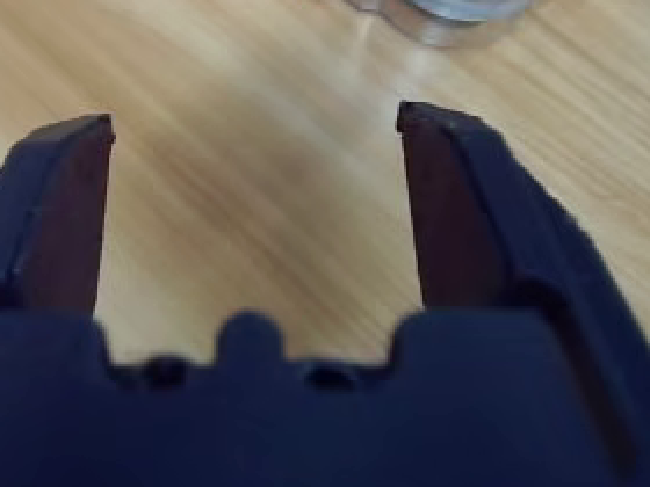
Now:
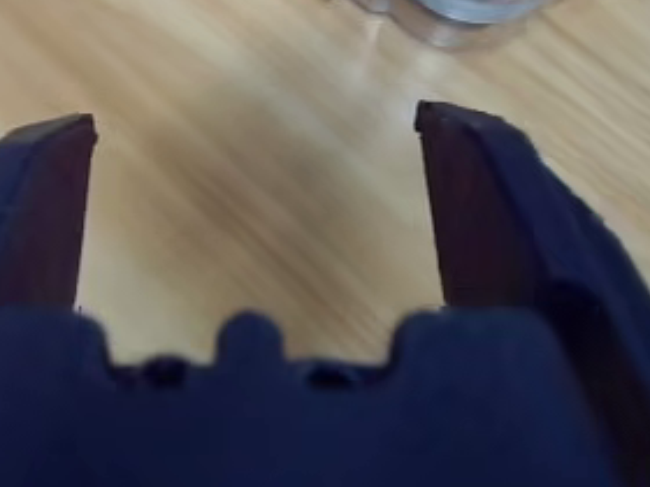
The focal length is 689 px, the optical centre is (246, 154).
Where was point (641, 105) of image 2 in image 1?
[631, 102]
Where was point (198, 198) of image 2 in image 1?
[191, 196]
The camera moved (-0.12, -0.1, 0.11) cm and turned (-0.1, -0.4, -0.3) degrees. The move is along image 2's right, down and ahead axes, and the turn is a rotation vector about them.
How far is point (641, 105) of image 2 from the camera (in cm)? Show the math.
Match in image 1: (631, 102)
Lens distortion: small
With the camera's turn undone = (631, 102) rotated by (0.1, 0.4, 0.3) degrees = (638, 103)
Parallax in x = 638 - 641 = -3 px, too small to triangulate
Estimated depth ~ 27.1 cm
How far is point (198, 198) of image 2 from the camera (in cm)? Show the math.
Match in image 1: (191, 196)
Lens distortion: small
With the camera's turn undone = (191, 196) rotated by (0.1, 0.4, 0.3) degrees = (196, 194)
Parallax in y = 194 - 198 = -4 px, too small to triangulate
Estimated depth ~ 26.6 cm
